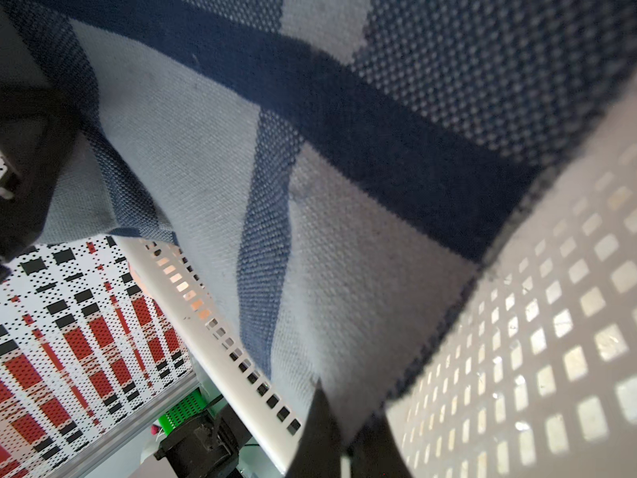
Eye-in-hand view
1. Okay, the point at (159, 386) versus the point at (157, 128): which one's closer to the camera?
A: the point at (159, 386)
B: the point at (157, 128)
B
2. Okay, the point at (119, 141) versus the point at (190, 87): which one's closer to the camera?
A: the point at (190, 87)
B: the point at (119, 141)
A
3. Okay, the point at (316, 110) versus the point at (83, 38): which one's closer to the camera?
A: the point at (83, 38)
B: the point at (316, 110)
B
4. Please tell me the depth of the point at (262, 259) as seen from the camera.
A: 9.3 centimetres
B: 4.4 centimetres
A
